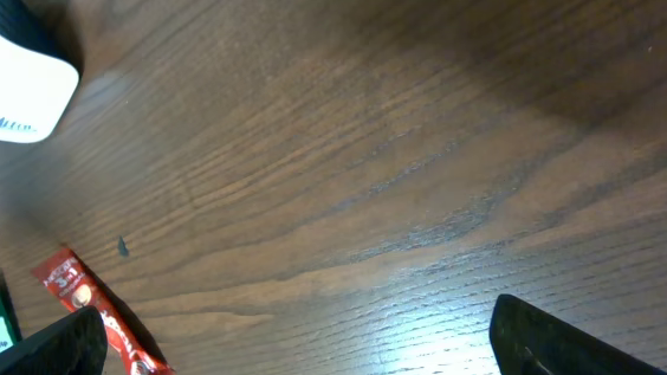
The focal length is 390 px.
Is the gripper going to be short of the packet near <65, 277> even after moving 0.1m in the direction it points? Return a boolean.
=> true
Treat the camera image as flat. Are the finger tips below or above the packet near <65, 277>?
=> below
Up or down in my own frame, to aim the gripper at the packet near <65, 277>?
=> down
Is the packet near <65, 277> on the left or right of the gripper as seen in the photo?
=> left
